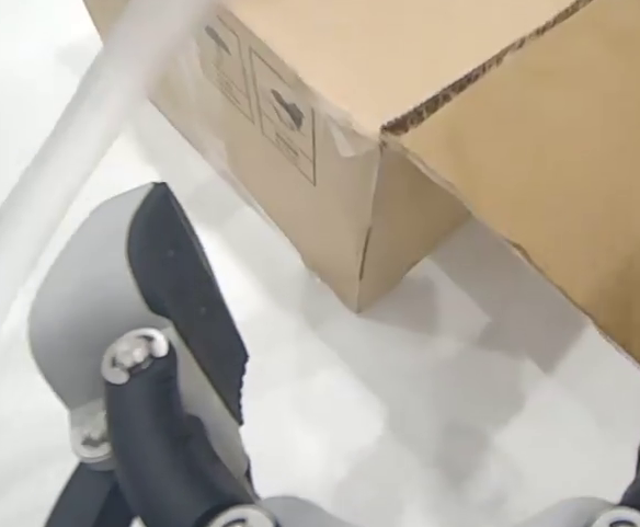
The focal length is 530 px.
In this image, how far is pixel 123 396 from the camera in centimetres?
8.3

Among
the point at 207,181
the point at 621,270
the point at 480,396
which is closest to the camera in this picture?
the point at 621,270

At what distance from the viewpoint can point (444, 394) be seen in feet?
0.90

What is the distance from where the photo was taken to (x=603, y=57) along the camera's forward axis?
161 mm

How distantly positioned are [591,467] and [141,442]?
10.03 inches

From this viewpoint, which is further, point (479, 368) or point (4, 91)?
point (4, 91)

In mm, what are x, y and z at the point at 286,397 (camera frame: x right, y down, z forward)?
(-16, 66, 278)

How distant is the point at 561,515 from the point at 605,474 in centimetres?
23.9

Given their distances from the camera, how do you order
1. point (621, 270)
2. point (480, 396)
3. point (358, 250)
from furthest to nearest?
point (480, 396)
point (358, 250)
point (621, 270)

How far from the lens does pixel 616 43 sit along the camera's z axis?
0.534ft

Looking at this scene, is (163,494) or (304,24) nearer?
(163,494)

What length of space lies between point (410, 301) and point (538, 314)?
0.07 meters

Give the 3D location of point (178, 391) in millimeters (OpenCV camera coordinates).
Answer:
(-21, 19, 87)

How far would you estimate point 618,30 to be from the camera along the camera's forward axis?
16.5 centimetres

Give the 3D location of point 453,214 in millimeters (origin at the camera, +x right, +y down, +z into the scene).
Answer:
(70, -26, 272)

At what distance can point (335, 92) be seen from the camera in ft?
0.51

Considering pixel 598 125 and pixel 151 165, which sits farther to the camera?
pixel 151 165

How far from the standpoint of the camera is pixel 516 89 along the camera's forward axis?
0.508 feet

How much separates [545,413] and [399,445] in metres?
0.08

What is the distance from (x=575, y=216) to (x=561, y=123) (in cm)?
3.3

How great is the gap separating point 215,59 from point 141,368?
0.15 meters

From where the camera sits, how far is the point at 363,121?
15.0cm

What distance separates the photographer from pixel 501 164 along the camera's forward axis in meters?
0.14
